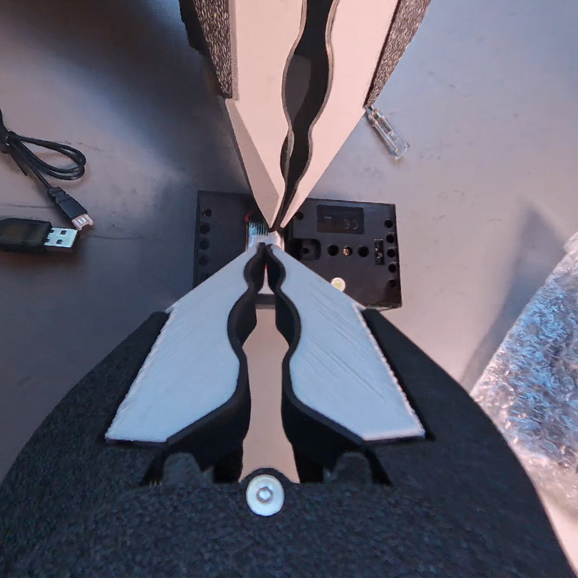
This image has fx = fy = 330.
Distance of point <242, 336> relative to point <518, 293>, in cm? Just about 19.3 cm.
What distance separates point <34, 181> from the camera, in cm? 16.7 cm or so.
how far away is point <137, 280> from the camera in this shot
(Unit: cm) It's 17.1 cm away.
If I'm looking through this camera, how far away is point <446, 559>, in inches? The camera is 1.9 in from point <446, 559>.
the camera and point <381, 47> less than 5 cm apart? no
